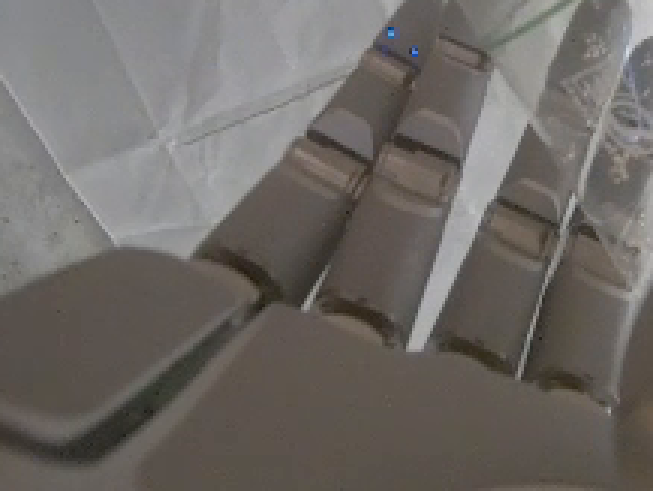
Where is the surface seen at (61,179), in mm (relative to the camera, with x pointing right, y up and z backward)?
(-253, 65, -771)

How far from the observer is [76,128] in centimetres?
72.8

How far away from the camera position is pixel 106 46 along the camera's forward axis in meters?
0.671

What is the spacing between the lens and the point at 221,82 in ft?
2.111

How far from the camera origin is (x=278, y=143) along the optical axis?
2.136 feet

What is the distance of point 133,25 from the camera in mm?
649

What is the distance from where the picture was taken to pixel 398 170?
0.372ft

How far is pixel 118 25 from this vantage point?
65.5 cm

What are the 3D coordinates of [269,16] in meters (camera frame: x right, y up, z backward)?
(-0.043, 0.182, -0.595)

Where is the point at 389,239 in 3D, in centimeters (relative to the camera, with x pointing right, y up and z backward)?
(1.1, 0.1, -10.9)

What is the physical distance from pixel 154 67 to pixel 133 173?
11.1cm

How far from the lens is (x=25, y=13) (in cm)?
68.7

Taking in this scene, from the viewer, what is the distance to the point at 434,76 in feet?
0.399
